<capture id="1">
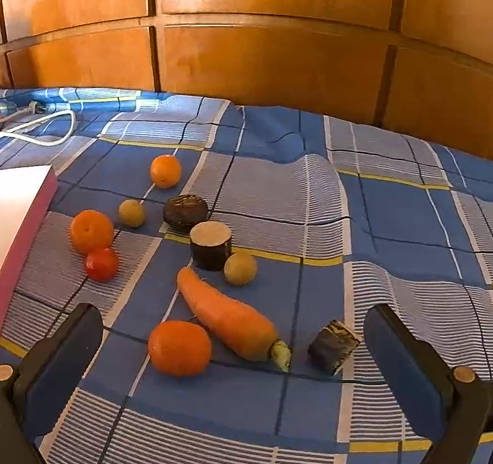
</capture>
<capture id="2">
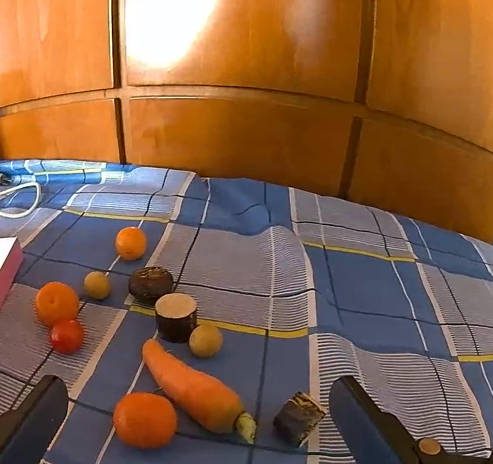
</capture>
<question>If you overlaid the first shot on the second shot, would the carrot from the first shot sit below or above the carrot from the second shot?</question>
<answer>Above.</answer>
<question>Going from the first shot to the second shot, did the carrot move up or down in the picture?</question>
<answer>Down.</answer>
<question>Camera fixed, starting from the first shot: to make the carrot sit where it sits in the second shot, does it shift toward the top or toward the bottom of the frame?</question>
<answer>Toward the bottom.</answer>
